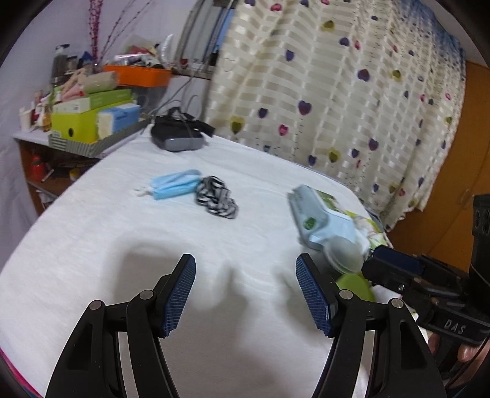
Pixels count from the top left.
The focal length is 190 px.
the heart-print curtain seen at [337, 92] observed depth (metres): 0.59
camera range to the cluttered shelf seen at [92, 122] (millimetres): 337
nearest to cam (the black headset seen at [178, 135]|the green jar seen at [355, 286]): green jar
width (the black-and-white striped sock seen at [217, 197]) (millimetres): 52
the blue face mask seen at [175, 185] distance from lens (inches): 11
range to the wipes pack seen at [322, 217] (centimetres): 30
